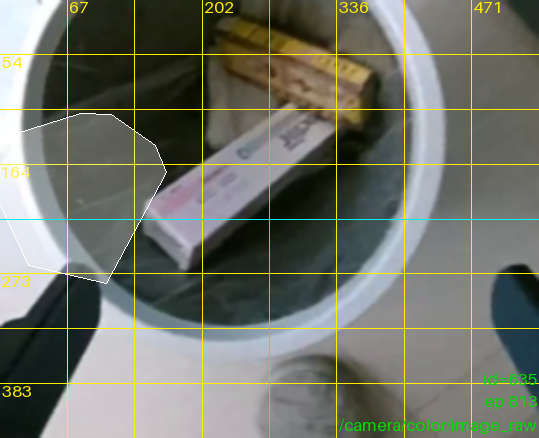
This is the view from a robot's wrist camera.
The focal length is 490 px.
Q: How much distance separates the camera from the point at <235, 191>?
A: 30.4 centimeters
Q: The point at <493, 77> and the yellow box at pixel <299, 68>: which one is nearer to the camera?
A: the yellow box at pixel <299, 68>
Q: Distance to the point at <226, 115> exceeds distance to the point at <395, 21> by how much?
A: 18.9 centimeters
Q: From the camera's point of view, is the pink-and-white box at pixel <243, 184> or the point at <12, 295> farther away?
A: the point at <12, 295>
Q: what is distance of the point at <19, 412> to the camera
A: 7.6 centimeters
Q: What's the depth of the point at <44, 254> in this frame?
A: 55.6 centimeters
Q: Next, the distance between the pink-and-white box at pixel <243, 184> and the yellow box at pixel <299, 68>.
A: 8.5 centimeters
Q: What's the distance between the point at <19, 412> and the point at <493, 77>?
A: 40.5 centimeters
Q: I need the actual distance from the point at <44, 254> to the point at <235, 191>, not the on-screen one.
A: 36.3 centimeters
